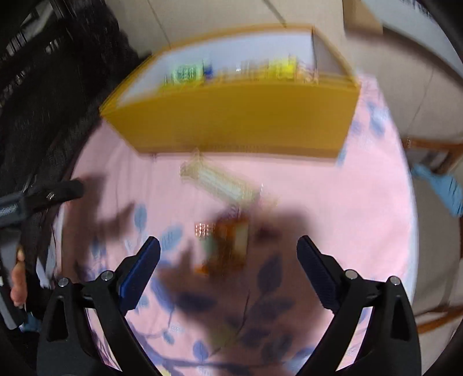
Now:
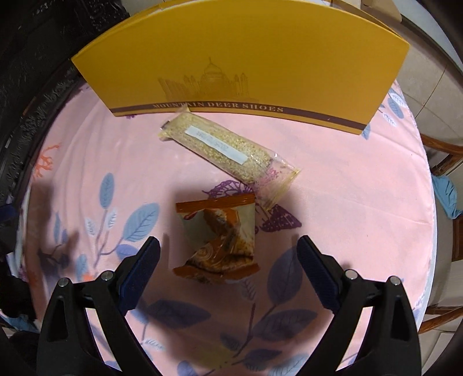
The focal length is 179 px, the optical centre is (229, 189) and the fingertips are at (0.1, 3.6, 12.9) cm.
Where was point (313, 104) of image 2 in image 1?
[294, 142]
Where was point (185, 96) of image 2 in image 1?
[196, 143]
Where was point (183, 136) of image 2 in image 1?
[196, 178]
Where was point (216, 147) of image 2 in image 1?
[219, 186]
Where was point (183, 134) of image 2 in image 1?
[197, 177]
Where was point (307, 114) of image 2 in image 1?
[290, 149]
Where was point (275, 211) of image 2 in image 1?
[263, 227]
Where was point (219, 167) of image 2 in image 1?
[223, 200]
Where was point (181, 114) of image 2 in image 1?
[194, 158]
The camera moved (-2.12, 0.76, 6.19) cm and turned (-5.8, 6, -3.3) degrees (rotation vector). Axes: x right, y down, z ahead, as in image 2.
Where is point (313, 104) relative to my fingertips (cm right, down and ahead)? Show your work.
Same point in image 1: (294, 142)
Lens distortion: too large to triangulate
Estimated depth ≈ 13.5 cm
Right of the camera ≈ 7.5 cm
Down from the camera ≈ -7.6 cm
Offset = (right, down, depth) − fingertips = (7.5, -7.6, 13.5) − (0.1, 3.6, 12.9) = (7.4, -11.2, 0.6) cm
Between the fingers? no
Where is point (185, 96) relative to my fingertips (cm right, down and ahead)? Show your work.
Same point in image 1: (196, 143)
Lens distortion: too large to triangulate
Estimated depth ≈ 15.8 cm
Right of the camera ≈ -4.4 cm
Down from the camera ≈ -9.4 cm
Offset = (right, down, depth) − fingertips = (-4.4, -9.4, 15.8) − (0.1, 3.6, 12.9) = (-4.5, -13.0, 2.9) cm
Between the fingers? no
